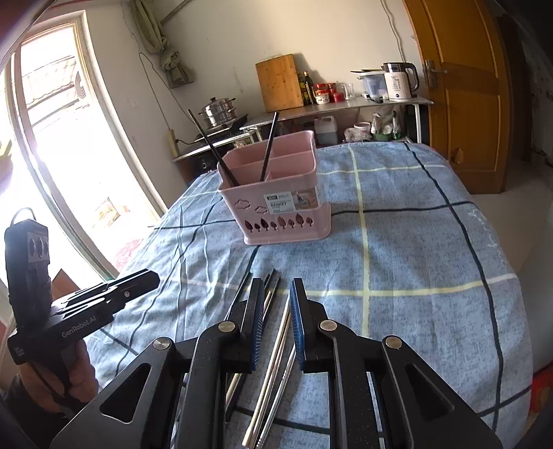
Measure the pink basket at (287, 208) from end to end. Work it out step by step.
Actual size ≈ 16.8 cm
Edge pixels: (261, 142), (284, 242)
Size in pixels = √((284 - 261)² + (242 - 142)²) = 103 px
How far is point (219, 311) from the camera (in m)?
0.267
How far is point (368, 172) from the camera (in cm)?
41.5
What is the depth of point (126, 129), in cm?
106.9
